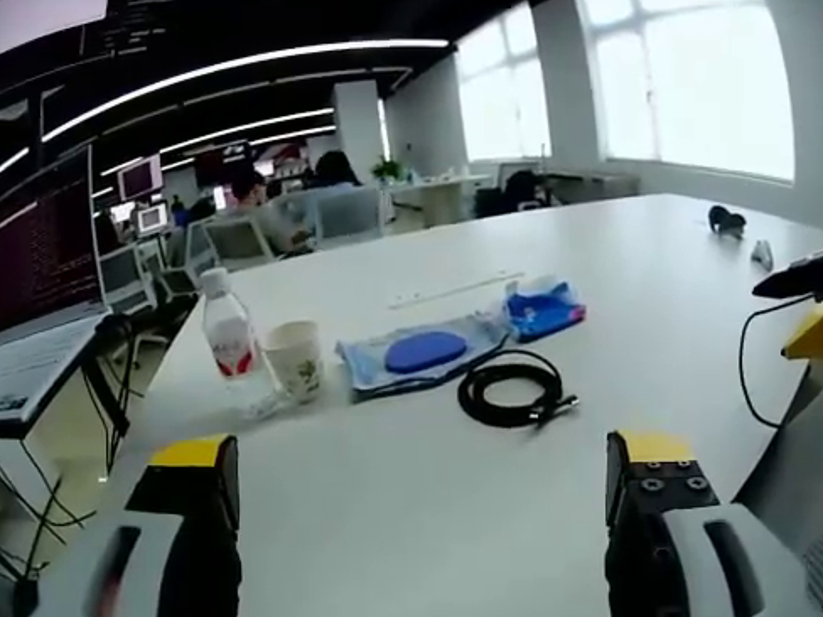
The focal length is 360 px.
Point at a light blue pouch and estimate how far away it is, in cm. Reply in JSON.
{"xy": [483, 332], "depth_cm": 48.0}
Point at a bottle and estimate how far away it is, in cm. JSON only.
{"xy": [228, 327], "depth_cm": 34.1}
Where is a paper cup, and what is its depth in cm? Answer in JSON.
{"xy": [292, 346], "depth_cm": 37.3}
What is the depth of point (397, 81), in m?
5.789
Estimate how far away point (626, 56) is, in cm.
201.8
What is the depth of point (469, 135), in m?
4.509
